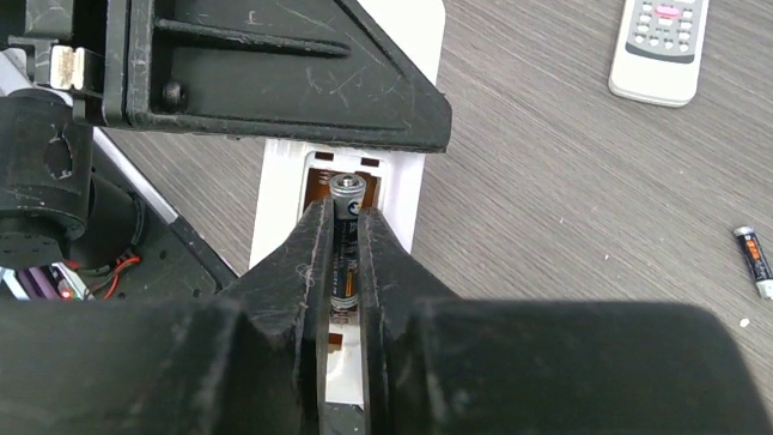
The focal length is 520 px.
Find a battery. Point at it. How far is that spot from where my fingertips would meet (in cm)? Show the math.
Where the fingertips would meet: pixel (345, 218), depth: about 14.9 cm
Battery: pixel (746, 235), depth: about 31.1 cm
Ahead = object depth - fingertip depth = 31.1 - 14.9 = 16.2 cm
Right of the fingertips: about 24.0 cm
Down from the fingertips: about 2.9 cm
Distance = sqrt(ahead^2 + right^2 + down^2) = sqrt(16.2^2 + 24.0^2 + 2.9^2) = 29.1 cm
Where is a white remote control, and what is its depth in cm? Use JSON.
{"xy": [657, 55], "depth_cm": 35.8}
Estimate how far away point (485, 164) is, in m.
0.36
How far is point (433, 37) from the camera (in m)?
0.15
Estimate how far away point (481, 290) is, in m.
0.33
